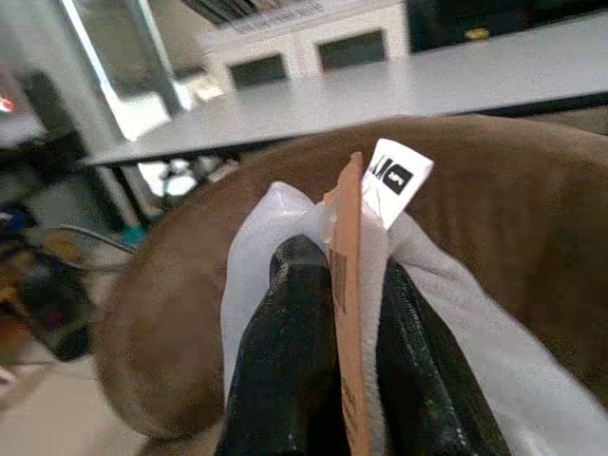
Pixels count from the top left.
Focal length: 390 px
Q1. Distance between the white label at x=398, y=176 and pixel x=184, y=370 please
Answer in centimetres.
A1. 55.8 cm

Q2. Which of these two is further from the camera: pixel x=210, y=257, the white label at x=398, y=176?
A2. Pixel x=210, y=257

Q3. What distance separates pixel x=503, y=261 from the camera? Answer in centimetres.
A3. 48.0 cm

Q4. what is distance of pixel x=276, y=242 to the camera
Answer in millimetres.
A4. 110 mm

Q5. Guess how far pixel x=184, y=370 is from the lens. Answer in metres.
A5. 0.563 m

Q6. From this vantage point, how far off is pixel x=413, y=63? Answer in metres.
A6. 1.014 m

